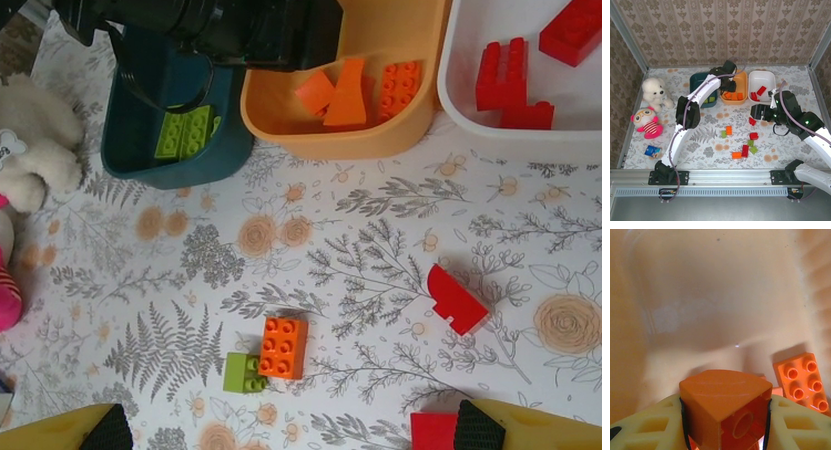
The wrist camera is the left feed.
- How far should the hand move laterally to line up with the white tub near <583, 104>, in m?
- From here, 0.213 metres to the right.
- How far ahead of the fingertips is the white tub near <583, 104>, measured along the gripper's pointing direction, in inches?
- It's 10.0 inches.
